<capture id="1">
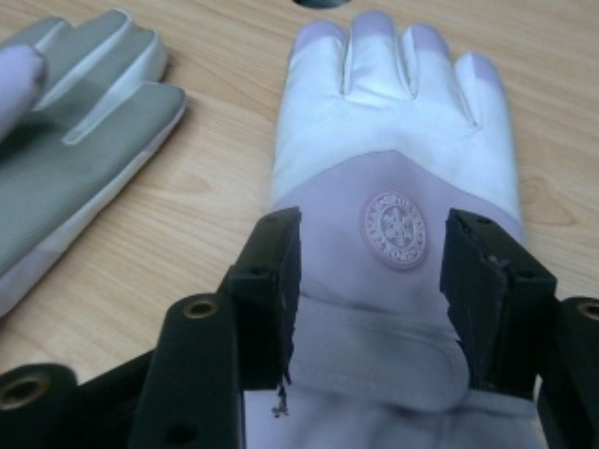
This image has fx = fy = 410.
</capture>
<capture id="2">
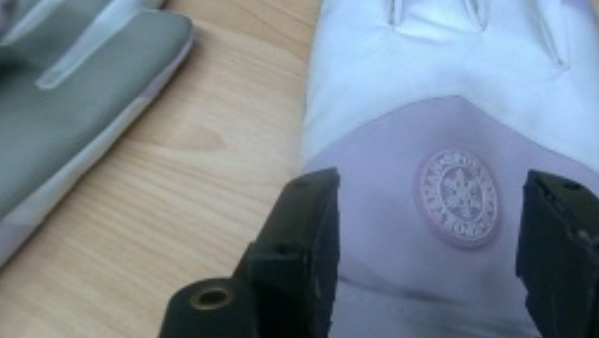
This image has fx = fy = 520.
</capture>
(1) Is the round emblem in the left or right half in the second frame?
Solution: right
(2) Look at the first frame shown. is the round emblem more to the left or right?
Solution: right
